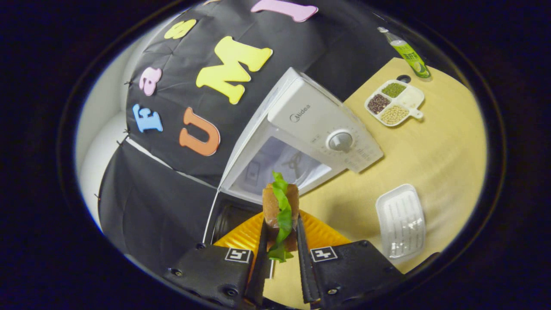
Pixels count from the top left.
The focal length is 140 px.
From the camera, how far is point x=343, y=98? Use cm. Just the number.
51.8
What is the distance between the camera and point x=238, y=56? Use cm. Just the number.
42.7
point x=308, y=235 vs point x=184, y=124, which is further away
point x=184, y=124
